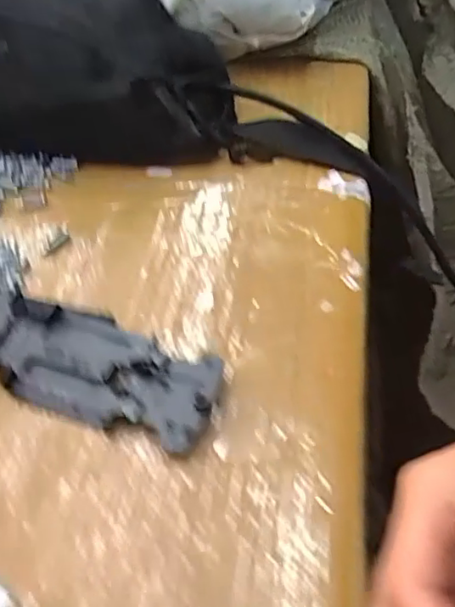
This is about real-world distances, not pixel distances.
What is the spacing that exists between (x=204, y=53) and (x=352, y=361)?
23.9 centimetres

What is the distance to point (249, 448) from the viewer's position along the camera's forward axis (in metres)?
0.24

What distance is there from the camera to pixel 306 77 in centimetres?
43.0

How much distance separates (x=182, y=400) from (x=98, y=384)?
41mm

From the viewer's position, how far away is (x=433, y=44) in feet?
1.95

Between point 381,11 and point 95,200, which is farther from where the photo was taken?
point 381,11

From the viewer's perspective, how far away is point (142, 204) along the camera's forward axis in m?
0.35

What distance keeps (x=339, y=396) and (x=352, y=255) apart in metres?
0.09

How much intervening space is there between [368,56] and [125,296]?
0.916ft

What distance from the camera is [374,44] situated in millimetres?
464

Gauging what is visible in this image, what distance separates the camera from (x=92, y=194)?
363 millimetres

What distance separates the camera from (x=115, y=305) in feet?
0.97

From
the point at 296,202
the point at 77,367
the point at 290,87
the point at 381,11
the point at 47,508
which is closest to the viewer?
the point at 47,508

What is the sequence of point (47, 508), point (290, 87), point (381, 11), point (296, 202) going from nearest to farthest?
point (47, 508)
point (296, 202)
point (290, 87)
point (381, 11)

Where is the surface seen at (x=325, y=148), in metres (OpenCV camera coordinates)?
(0.059, -0.094, 0.367)

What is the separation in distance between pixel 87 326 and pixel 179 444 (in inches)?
3.07

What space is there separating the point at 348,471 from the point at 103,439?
0.330 ft

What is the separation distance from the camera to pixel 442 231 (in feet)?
2.04

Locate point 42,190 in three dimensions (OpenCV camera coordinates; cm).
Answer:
(-11.2, -6.8, 36.3)

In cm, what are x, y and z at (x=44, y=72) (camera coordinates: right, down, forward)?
(-10.6, -13.3, 34.8)

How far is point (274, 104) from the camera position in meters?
0.37

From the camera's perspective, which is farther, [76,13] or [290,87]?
[290,87]

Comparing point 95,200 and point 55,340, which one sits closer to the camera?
point 55,340
